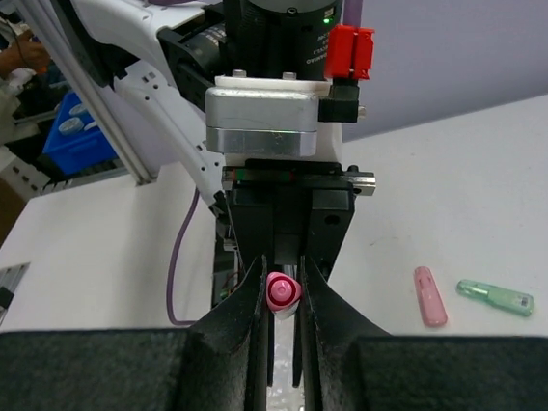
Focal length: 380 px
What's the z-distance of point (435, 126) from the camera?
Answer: 71.5 centimeters
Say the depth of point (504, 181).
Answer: 58.0 centimeters
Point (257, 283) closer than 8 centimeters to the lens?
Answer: no
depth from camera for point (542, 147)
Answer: 60.8 centimeters
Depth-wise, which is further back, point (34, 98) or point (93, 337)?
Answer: point (34, 98)
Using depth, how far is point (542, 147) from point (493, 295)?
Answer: 31.7 centimeters
